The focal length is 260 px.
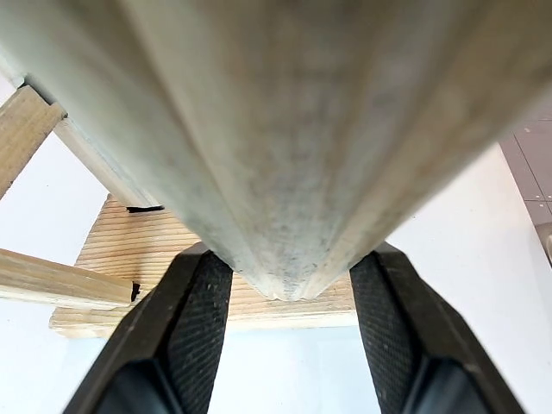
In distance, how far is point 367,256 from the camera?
76 millimetres

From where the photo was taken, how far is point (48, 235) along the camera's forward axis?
28.9 centimetres

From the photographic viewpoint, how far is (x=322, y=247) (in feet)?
0.222

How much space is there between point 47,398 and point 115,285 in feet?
0.379

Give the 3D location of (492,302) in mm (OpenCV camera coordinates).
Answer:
(157, 60, 196)

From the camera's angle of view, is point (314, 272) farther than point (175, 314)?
Yes

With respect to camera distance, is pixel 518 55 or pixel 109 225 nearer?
pixel 518 55

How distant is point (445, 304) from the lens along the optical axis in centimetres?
6.0

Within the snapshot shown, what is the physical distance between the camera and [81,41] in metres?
0.033

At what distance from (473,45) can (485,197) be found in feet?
0.886

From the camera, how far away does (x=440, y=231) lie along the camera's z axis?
9.20 inches

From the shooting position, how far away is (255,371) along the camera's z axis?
7.52 inches

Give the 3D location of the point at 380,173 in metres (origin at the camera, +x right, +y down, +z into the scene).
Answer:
(0.018, -0.009, 0.049)

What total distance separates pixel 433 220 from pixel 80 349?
32.6 centimetres

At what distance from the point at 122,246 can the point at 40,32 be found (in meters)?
0.219

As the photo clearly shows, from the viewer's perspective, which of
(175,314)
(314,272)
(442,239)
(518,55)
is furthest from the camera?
(442,239)

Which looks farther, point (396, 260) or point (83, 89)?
point (396, 260)

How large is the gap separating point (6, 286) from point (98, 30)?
15.6cm

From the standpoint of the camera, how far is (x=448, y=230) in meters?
0.233

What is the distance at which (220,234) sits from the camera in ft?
0.211

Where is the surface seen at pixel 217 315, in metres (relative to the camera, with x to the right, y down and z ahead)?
(-0.020, 0.028, 0.078)

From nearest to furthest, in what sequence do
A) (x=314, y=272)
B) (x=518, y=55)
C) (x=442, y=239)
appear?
(x=518, y=55), (x=314, y=272), (x=442, y=239)
